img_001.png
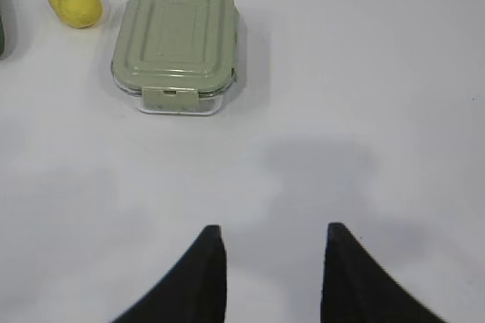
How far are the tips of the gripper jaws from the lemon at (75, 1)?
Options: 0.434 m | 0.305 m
0.434 m
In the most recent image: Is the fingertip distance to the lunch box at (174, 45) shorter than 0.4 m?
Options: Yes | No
Yes
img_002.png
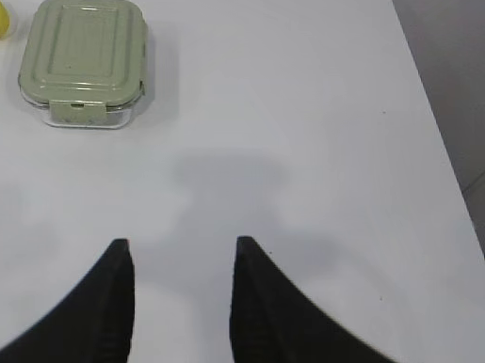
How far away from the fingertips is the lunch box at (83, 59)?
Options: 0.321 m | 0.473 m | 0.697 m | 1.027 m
0.321 m
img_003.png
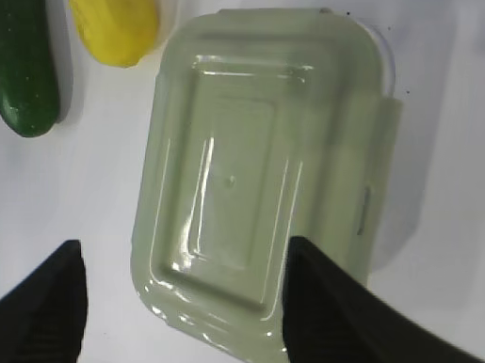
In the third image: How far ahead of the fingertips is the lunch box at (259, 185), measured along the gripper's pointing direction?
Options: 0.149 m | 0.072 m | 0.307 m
0.072 m
